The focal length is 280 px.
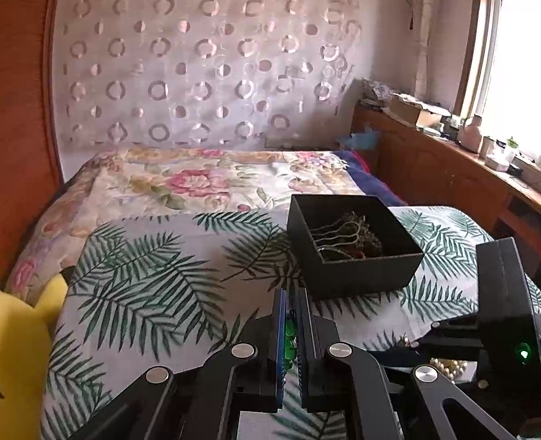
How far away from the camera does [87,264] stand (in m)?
0.28

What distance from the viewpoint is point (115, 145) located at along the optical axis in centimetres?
181.8

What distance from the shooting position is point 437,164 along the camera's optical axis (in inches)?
55.96

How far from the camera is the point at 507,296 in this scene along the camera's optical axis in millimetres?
87

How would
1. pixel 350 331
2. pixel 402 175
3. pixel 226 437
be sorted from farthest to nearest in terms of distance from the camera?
pixel 402 175
pixel 350 331
pixel 226 437

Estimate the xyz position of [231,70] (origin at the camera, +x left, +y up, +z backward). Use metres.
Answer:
(0.301, 1.083, -1.776)

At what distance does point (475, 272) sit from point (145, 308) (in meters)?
0.45

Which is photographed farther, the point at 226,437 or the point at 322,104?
the point at 322,104

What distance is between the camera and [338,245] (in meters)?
0.34

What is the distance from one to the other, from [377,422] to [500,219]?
150.7 cm

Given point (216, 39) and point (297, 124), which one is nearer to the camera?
point (216, 39)

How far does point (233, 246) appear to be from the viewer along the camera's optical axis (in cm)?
34.1

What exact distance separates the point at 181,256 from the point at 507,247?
316 mm

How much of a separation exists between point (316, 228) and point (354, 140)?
166.3cm

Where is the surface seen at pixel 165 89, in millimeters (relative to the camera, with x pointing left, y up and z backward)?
(766, 932, -1718)

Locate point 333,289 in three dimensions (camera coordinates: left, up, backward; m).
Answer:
(-0.065, -0.072, -0.271)

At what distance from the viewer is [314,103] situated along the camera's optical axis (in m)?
2.05

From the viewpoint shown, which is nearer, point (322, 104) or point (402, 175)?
point (402, 175)

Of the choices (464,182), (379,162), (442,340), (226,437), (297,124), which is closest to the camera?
(226,437)

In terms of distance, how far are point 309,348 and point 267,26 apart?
6.985 ft

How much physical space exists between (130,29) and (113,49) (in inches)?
7.29

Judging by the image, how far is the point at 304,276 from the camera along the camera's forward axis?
302 mm

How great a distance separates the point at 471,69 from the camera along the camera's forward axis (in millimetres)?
1378
